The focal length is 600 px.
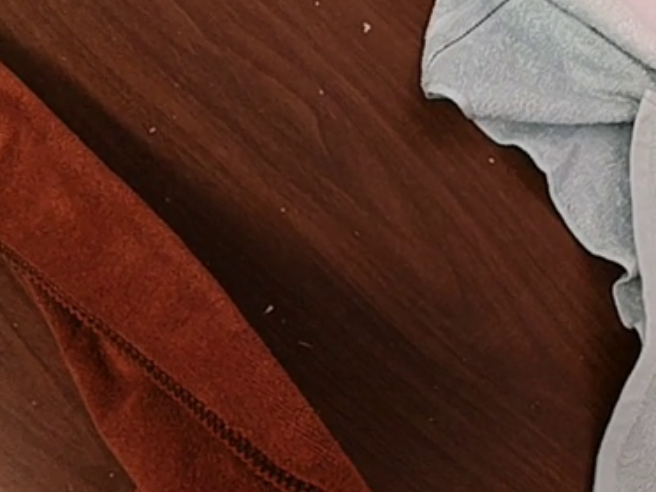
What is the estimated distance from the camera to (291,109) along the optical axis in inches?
12.11

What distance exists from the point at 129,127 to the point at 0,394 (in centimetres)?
14.1

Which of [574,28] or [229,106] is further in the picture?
[574,28]

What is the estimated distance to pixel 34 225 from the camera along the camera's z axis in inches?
9.35

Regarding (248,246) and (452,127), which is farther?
(452,127)

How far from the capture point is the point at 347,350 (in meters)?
0.281

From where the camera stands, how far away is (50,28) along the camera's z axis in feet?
0.946

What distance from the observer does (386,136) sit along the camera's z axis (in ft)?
1.038

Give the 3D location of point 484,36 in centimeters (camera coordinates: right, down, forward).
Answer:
(9.1, -12.8, 33.7)

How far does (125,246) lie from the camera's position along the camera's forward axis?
23.0cm

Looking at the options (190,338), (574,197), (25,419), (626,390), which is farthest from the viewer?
(574,197)

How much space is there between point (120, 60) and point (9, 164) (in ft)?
0.277

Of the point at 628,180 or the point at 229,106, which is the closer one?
the point at 229,106

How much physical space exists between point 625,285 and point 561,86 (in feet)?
0.427

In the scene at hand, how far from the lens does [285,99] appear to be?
309 millimetres

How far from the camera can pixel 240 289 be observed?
27.8cm

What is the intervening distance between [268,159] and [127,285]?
0.347 feet

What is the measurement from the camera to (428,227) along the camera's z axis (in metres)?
0.308

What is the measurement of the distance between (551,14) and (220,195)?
0.239 meters

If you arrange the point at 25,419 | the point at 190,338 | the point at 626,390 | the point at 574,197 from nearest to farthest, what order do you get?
the point at 190,338 < the point at 25,419 < the point at 626,390 < the point at 574,197

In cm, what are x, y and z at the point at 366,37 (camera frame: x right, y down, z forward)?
(2.0, -12.0, 33.1)

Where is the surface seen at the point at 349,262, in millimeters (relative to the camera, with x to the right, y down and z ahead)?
(10, 8, 293)

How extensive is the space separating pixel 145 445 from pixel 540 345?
8.24 inches
